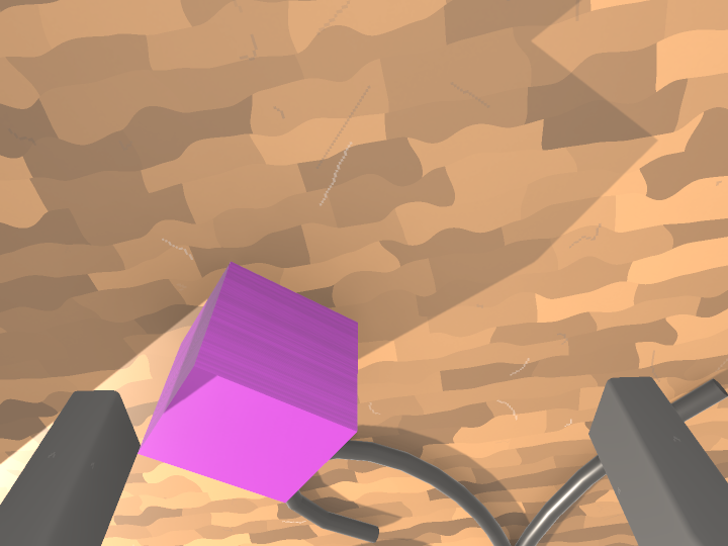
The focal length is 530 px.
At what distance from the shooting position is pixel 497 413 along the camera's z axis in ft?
0.548

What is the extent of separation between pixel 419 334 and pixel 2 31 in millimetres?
115

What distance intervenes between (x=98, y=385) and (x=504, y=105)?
138 mm

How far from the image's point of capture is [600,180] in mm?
119

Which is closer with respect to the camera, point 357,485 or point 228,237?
point 228,237

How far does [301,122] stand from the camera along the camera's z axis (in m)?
0.111

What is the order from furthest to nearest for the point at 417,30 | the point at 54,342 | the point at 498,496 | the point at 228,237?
the point at 498,496
the point at 54,342
the point at 228,237
the point at 417,30

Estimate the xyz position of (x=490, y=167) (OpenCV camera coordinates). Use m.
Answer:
(0.028, -0.023, 0.118)

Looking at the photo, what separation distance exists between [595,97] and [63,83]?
108mm

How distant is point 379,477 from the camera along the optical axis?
187mm

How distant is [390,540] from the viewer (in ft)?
0.699

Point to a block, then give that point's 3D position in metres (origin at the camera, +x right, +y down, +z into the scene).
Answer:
(258, 388), at (-0.022, 0.024, 0.108)

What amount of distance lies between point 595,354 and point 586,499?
7.7 cm

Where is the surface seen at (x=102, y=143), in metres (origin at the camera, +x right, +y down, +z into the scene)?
(-0.056, -0.028, 0.114)

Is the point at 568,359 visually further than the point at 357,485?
No

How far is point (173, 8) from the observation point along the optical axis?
3.88 inches

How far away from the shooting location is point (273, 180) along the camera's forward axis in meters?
0.119

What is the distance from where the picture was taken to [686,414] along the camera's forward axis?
0.520 ft
